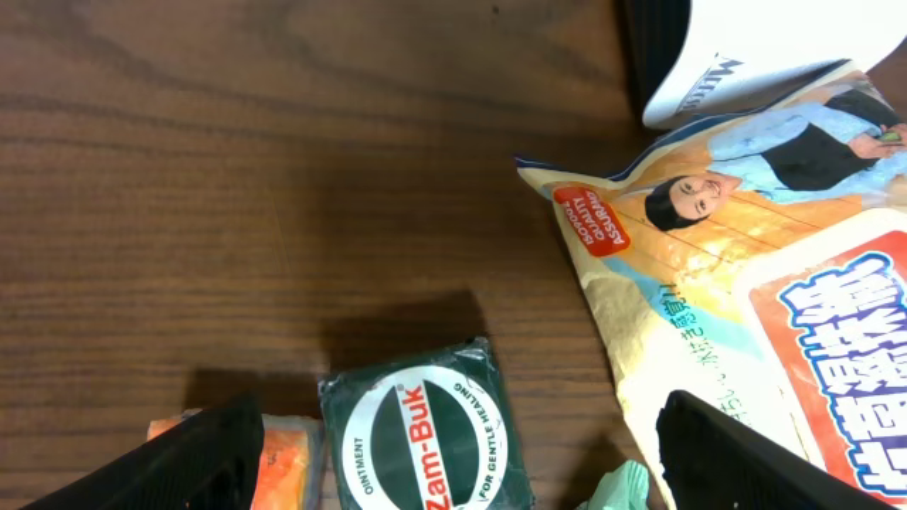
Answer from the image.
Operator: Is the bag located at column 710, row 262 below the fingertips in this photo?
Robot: No.
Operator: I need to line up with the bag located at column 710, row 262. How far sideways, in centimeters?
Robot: It's 7.7 centimeters right.
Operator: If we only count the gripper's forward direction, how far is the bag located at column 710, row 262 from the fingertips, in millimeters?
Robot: Roughly 52 millimeters.
